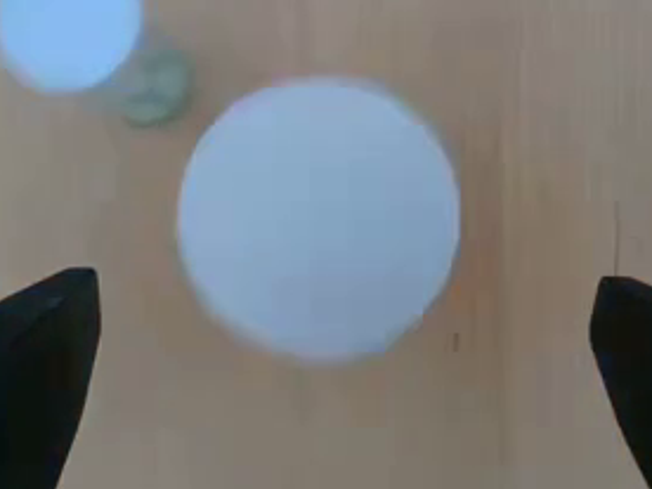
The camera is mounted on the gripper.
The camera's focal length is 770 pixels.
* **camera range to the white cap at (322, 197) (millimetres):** 123
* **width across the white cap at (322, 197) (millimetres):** 45
